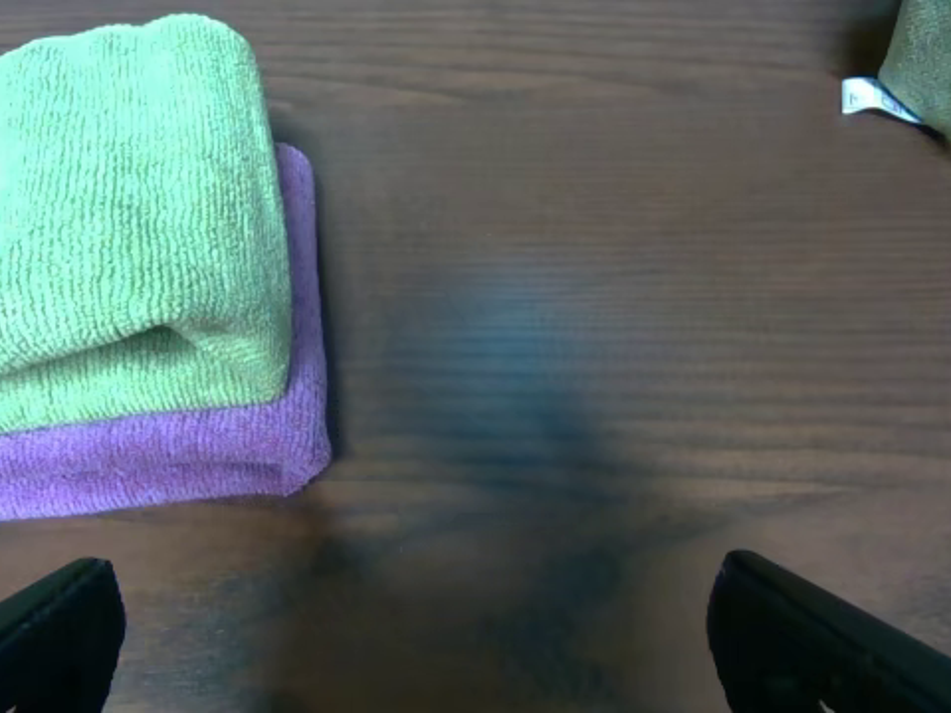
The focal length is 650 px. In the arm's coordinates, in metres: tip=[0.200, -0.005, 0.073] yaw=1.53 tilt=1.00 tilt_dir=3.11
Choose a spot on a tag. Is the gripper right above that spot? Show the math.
Tag: pixel (866, 96)
Spot straight below the gripper: (398, 655)
Offset right in the picture ≈ 0.198 m
Offset up in the picture ≈ 0.221 m
Picture right, in the arm's axes = (cos(yaw), sin(yaw)) = (cos(1.53), sin(1.53)) = (0.041, 0.999)
Picture up, in the arm's axes = (-sin(yaw), cos(yaw)) = (-0.999, 0.041)
Move = offset right · picture right + offset up · picture up = 0.198 · (0.041, 0.999) + 0.221 · (-0.999, 0.041) = (-0.213, 0.207) m
New position = tip + move = (0.200, -0.005) + (-0.213, 0.207) = (-0.013, 0.202) m
Length of the move = √((-0.213)² + 0.207²) = 0.297 m
Lined up (within 0.02 m)? 0.297 ≥ 0.02, so no
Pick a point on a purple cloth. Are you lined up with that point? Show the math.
Purple cloth: pixel (149, 458)
Spot straight below the gripper: (398, 655)
Offset right in the picture ≈ -0.066 m
Offset up in the picture ≈ 0.044 m
Picture right, in the arm's axes = (cos(yaw), sin(yaw)) = (cos(1.53), sin(1.53)) = (0.041, 0.999)
Picture up, in the arm's axes = (-sin(yaw), cos(yaw)) = (-0.999, 0.041)
Move = offset right · picture right + offset up · picture up = -0.066 · (0.041, 0.999) + 0.044 · (-0.999, 0.041) = (-0.047, -0.064) m
New position = tip + move = (0.200, -0.005) + (-0.047, -0.064) = (0.153, -0.069) m
Length of the move = √((-0.047)² + (-0.064)²) = 0.079 m
Lined up (within 0.02 m)? 0.079 ≥ 0.02, so no
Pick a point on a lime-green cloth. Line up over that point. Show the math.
Lime-green cloth: pixel (26, 244)
Spot straight below the gripper: (398, 655)
Offset right in the picture ≈ -0.078 m
Offset up in the picture ≈ 0.068 m
Picture right, in the arm's axes = (cos(yaw), sin(yaw)) = (cos(1.53), sin(1.53)) = (0.041, 0.999)
Picture up, in the arm's axes = (-sin(yaw), cos(yaw)) = (-0.999, 0.041)
Move = offset right · picture right + offset up · picture up = -0.078 · (0.041, 0.999) + 0.068 · (-0.999, 0.041) = (-0.071, -0.075) m
New position = tip + move = (0.200, -0.005) + (-0.071, -0.075) = (0.129, -0.080) m
Length of the move = √((-0.071)² + (-0.075)²) = 0.103 m
Lined up before moving (within 0.02 m)? 0.103 ≥ 0.02, so no
